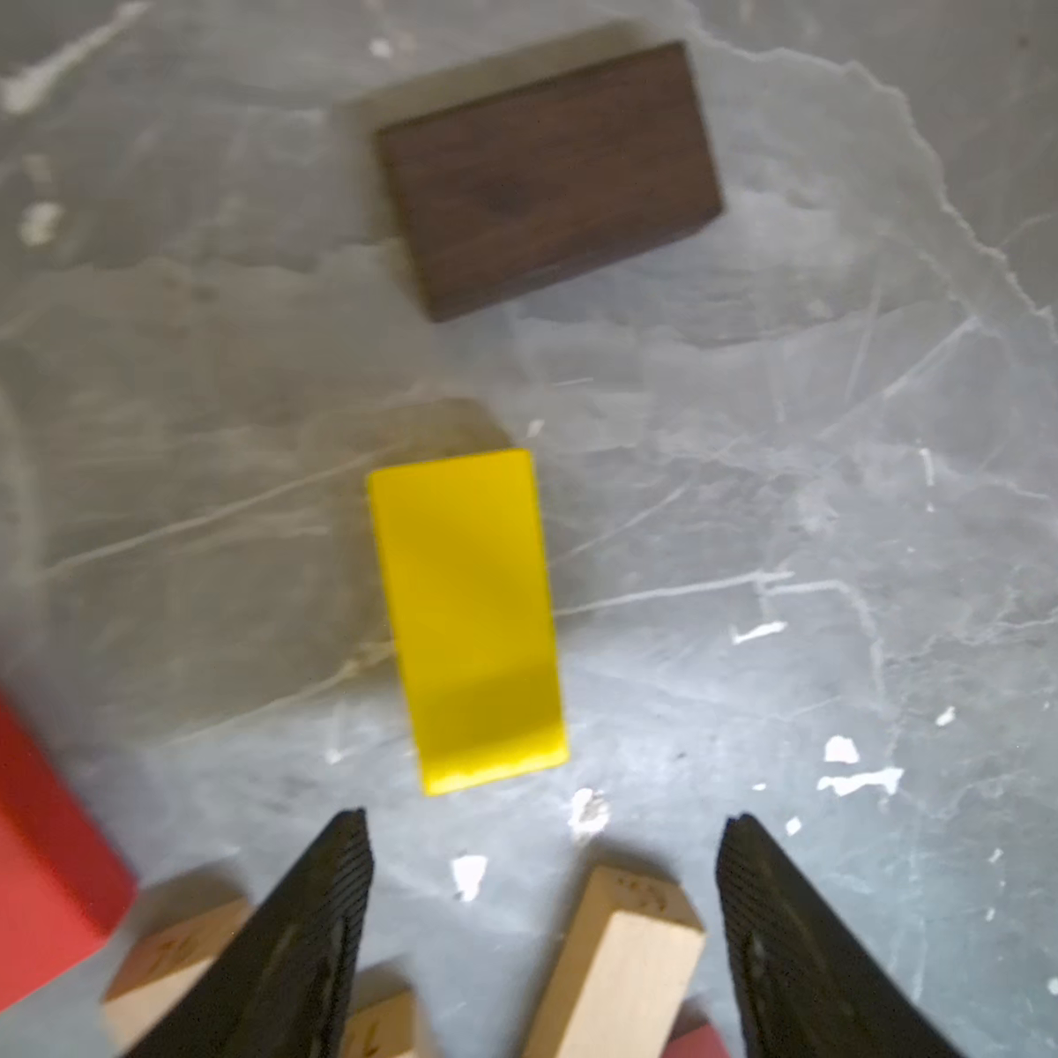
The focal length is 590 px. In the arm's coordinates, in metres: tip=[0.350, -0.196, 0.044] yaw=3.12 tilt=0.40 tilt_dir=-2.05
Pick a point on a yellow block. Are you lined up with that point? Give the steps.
Yellow block: at (468, 624)
Where the gripper would land: (514, 772)
Error right in the picture ≈ -0.009 m
Error up in the picture ≈ 0.028 m
Picture right, in the arm's axes = (cos(yaw), sin(yaw)) = (cos(3.12), sin(3.12)) = (-1.000, 0.022)
Picture up, in the arm's axes = (-sin(yaw), cos(yaw)) = (-0.022, -1.000)
Move = error right × picture right + error up × picture up = -0.009 × (-1.000, 0.022) + 0.028 × (-0.022, -1.000) = (0.008, -0.028) m
Target = tip + move = (0.350, -0.196) + (0.008, -0.028) = (0.358, -0.224) m
Length of the move = √(0.008² + (-0.028)²) = 0.029 m
Lined up (within 0.02 m)? 0.029 ≥ 0.02, so no
